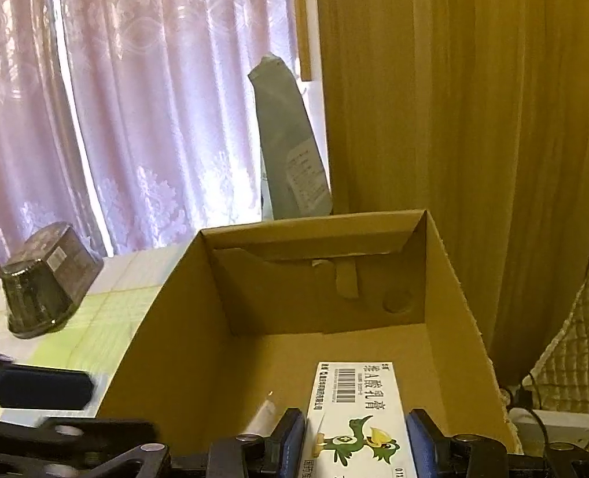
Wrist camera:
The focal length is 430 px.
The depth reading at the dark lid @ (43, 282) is 51.8cm.
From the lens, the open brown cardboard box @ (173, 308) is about 32.5cm away.
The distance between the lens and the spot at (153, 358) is 28.0cm.
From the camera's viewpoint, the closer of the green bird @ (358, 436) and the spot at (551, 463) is the spot at (551, 463).
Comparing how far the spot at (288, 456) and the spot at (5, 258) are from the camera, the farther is the spot at (5, 258).
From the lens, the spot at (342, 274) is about 39.7cm away.
